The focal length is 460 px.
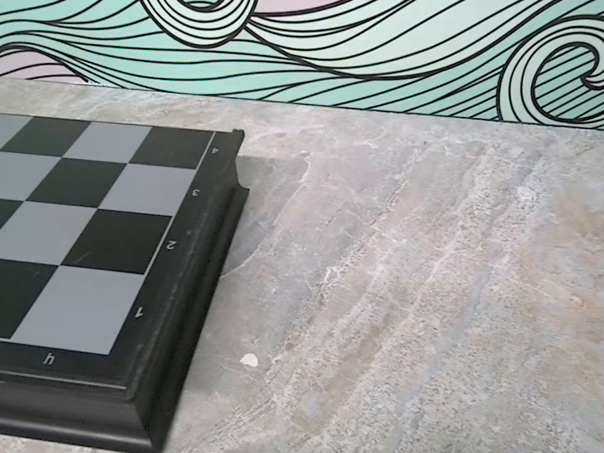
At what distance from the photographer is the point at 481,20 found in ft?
1.260

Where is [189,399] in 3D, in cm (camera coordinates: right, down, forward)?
(-4.9, 7.1, 19.4)

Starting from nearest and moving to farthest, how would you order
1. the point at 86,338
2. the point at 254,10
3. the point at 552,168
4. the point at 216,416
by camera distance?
the point at 86,338, the point at 216,416, the point at 552,168, the point at 254,10

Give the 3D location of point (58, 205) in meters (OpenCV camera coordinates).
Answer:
(-0.119, -0.009, 0.226)

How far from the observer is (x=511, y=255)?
26.7cm

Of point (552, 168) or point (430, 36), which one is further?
point (430, 36)

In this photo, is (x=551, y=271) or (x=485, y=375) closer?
(x=485, y=375)

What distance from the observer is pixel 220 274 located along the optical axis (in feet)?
0.816

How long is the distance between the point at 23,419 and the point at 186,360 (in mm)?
68

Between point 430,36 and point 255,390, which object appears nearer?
point 255,390

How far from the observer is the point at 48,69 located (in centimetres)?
44.3

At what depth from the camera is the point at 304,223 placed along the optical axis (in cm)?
28.2

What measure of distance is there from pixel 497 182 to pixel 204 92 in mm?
262

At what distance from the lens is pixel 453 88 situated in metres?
0.411

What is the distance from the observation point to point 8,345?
0.546ft

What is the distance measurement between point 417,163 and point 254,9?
0.590 ft

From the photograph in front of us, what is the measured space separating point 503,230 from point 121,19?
1.128ft

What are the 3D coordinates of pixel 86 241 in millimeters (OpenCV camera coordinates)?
(-98, 7, 208)

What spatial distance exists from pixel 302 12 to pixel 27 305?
0.998ft

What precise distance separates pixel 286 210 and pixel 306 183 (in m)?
0.032

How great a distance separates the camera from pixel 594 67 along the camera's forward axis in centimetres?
39.1

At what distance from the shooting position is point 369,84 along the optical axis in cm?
41.7

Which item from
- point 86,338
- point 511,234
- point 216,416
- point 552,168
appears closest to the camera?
point 86,338
